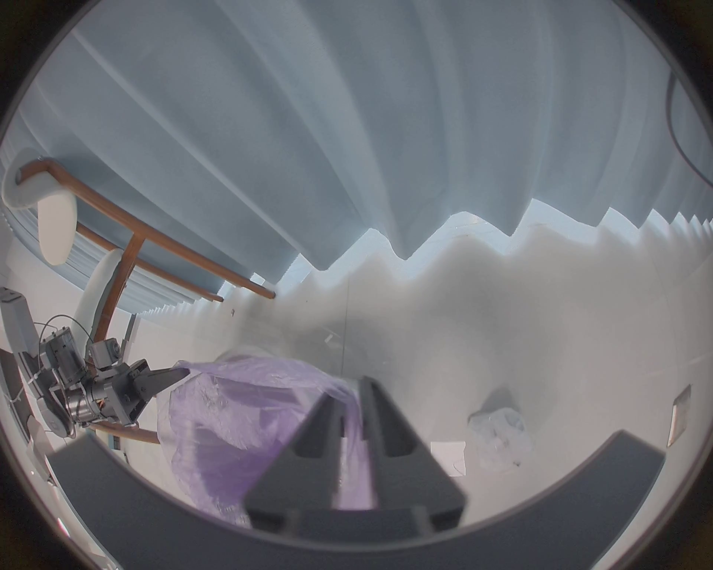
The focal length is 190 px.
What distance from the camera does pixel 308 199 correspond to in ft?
1.071

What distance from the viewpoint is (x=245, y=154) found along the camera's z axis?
0.730ft

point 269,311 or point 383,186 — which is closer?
point 383,186

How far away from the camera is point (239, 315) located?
0.611m

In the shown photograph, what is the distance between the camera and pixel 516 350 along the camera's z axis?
25.7 cm

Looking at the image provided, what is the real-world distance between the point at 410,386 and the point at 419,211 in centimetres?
30.9

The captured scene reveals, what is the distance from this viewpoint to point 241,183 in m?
0.245

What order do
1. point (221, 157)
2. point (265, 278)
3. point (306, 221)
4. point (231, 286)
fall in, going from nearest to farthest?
1. point (221, 157)
2. point (306, 221)
3. point (265, 278)
4. point (231, 286)

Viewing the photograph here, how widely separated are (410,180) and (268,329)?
19.98 inches

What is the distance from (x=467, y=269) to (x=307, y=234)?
0.329m

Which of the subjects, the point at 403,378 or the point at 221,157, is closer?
the point at 221,157

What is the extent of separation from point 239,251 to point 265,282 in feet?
0.567

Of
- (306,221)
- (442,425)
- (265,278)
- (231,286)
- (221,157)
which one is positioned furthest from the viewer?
(231,286)

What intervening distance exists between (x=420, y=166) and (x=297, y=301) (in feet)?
1.416

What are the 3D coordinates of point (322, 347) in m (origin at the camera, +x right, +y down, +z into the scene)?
(-0.077, 0.141, 0.425)

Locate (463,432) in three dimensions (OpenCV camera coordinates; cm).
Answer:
(17.5, 23.9, 24.1)

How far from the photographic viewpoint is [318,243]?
15.75 inches

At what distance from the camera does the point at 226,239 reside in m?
0.378

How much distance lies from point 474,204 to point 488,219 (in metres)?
0.043

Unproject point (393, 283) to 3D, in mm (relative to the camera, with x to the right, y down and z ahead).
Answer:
(81, -5, 416)

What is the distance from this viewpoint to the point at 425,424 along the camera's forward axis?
0.900ft

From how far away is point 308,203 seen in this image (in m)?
0.331
